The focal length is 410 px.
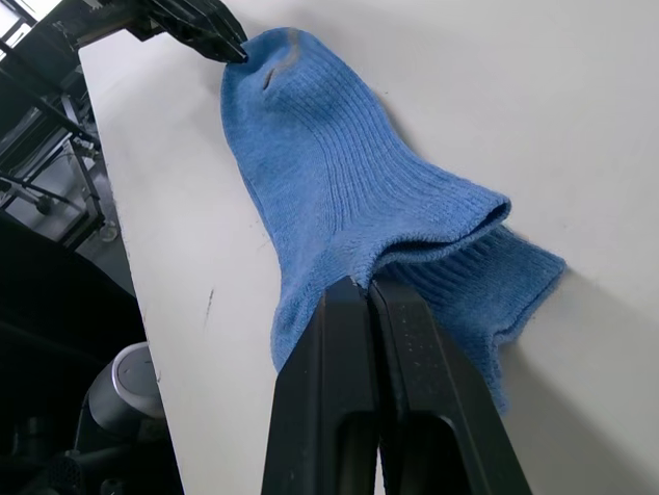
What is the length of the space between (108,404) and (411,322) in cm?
35.5

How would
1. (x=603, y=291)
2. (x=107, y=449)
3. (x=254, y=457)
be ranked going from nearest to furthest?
1. (x=603, y=291)
2. (x=254, y=457)
3. (x=107, y=449)

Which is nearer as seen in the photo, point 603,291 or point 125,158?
point 603,291

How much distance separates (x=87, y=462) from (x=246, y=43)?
12.05 inches

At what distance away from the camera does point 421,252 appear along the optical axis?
0.360ft

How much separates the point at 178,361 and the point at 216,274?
0.047 metres

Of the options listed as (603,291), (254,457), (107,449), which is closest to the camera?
(603,291)

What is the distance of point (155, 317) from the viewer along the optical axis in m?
0.220

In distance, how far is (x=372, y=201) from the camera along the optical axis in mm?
161

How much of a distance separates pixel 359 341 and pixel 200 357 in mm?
147

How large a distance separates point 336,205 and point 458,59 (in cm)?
10.0

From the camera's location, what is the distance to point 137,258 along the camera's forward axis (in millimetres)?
253

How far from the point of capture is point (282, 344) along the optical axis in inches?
5.72

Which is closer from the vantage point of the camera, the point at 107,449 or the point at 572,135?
the point at 572,135

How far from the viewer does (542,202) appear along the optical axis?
14.7 cm

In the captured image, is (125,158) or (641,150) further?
(125,158)

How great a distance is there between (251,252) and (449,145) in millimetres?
108

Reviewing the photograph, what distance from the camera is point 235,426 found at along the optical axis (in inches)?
6.60

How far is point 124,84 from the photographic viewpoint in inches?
15.68

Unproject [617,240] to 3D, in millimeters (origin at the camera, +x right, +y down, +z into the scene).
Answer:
(94, -2, 131)

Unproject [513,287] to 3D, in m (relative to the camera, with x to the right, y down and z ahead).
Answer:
(0.059, 0.013, 0.129)

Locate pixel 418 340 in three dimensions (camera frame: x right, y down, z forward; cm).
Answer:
(1.5, 1.6, 6.8)

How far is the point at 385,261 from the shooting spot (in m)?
0.104
